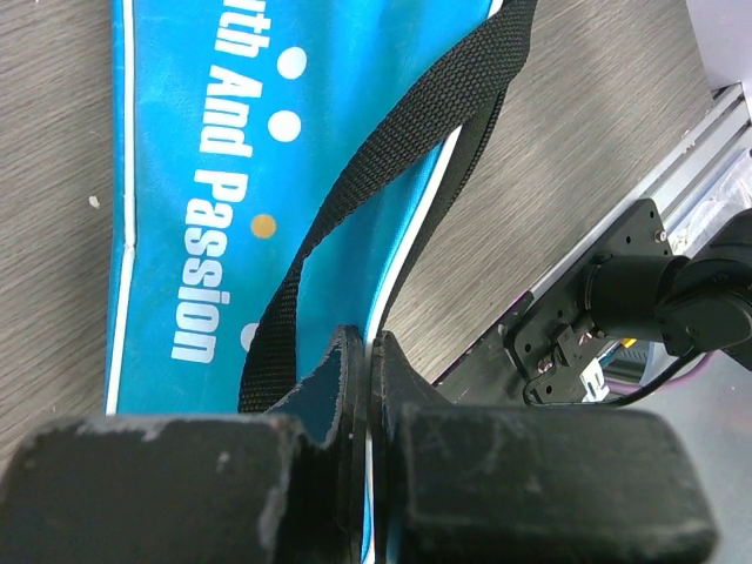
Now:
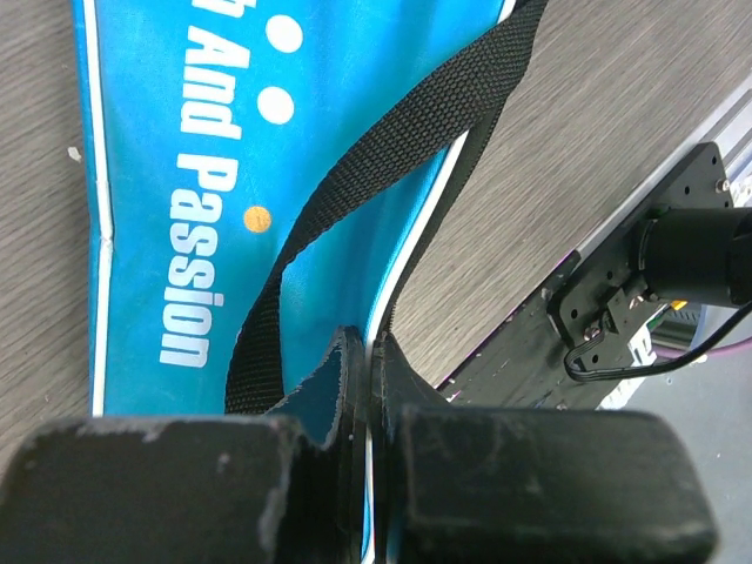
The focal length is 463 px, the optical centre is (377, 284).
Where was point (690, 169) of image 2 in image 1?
[630, 222]
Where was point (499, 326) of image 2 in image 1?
[460, 357]
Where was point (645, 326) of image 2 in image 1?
[597, 361]
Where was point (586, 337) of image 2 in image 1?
[540, 370]
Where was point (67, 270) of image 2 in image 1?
[80, 298]
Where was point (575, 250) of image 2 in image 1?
[528, 291]
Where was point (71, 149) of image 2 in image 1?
[91, 198]
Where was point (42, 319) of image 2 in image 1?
[56, 339]
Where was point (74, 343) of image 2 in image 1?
[82, 361]
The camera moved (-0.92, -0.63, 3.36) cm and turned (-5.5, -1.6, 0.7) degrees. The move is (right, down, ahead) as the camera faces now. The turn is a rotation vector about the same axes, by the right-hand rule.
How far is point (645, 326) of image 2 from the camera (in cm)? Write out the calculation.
Same point in image 1: (597, 361)
Lens distortion: small
With the camera's turn undone = (597, 361) rotated by (5.5, 1.6, -0.7) degrees = (611, 314)
Shift in x = 611 − 645 = -34 px
Pixels from centre = 611 − 377 = 234 px
Depth = (focal length × move right − pixels from centre × move ahead) / shift = (463 × (-0.92) − 234 × 3.36) / (-34) = (-425.96 − 786.24) / (-34) = -1212.2 / (-34) = 35.7 cm
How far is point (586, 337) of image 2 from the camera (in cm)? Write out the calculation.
Same point in image 1: (540, 370)
Lens distortion: small
With the camera's turn undone = (540, 370) rotated by (5.5, 1.6, -0.7) degrees = (553, 323)
Shift in x = 553 − 586 = -33 px
Pixels from centre = 553 − 377 = 176 px
Depth = (focal length × move right − pixels from centre × move ahead) / shift = (463 × (-0.92) − 176 × 3.36) / (-33) = (-425.96 − 591.36) / (-33) = -1017.32 / (-33) = 30.8 cm
